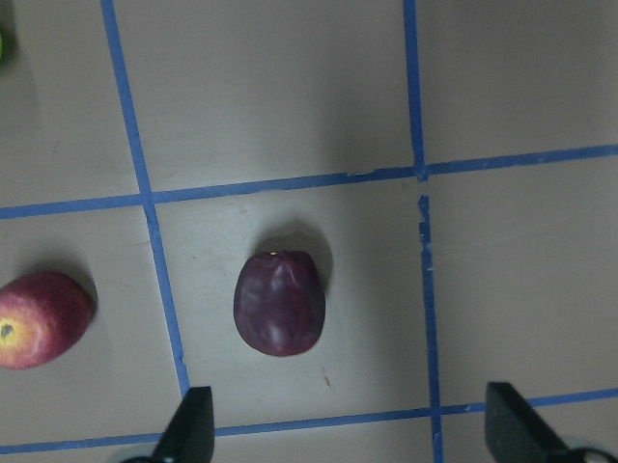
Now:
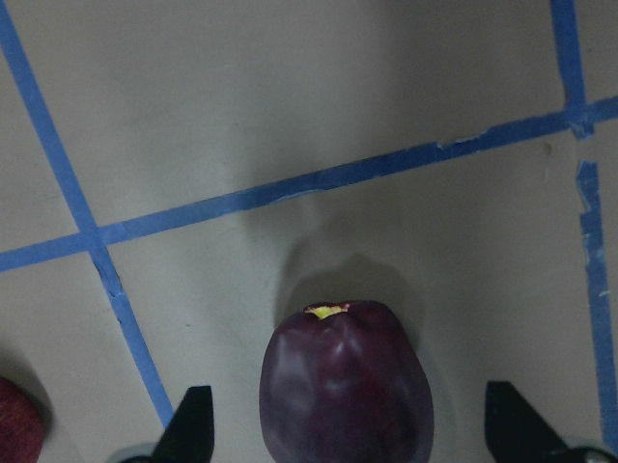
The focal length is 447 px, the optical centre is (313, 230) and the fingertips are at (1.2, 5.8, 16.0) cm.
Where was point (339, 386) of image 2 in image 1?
[278, 289]
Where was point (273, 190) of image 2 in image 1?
[256, 185]
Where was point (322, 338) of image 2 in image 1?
[272, 263]
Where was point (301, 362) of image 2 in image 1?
[259, 275]
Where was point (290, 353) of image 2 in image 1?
[254, 271]
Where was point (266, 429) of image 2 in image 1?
[236, 314]
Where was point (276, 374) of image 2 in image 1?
[245, 283]
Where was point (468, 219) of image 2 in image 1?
[360, 217]
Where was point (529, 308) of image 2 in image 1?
[390, 272]
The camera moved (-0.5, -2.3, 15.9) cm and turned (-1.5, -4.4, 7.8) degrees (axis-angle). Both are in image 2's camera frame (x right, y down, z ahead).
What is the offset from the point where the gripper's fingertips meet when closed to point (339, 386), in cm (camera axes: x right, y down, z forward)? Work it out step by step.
In image 1: (278, 289)
Lens distortion: small
With the camera's turn undone = (278, 289) rotated by (1.5, 4.4, -7.8) degrees = (320, 279)
Parallax in y = 279 - 386 = -107 px
Pixels from centre = 279 - 230 = 49 px
Depth = (focal length * move down - pixels from centre * move ahead) / parallax = (447 * (-2.3) - 49 * 15.9) / (-107) = (-1028.1 - 779.1) / (-107) = -1807.2 / (-107) = 16.9 cm
Right of the camera = (x - centre x) * depth / focal length = (339 - 313) * 16.9 / 447 = 1.0 cm
Down from the camera = (y - centre y) * depth / focal length = (386 - 230) * 16.9 / 447 = 5.9 cm
Offset = (right, down, depth) - fingertips = (1.0, 5.9, 16.9) - (1.2, 5.8, 16.0) = (-0.2, 0.1, 0.9) cm
Between the fingers? maybe
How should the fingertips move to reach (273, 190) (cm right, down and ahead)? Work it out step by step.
In image 1: (256, 185)
Lens distortion: small, but the shift is too small to rely on once the turn is undone
Estimated depth: about 19.6 cm
Right of the camera = (x - centre x) * depth / focal length = (273 - 313) * 19.6 / 447 = -1.8 cm
Down from the camera = (y - centre y) * depth / focal length = (190 - 230) * 19.6 / 447 = -1.8 cm
Offset = (right, down, depth) - fingertips = (-1.8, -1.8, 19.6) - (1.2, 5.8, 16.0) = (-3.0, -7.6, 3.6) cm
Between the fingers? no
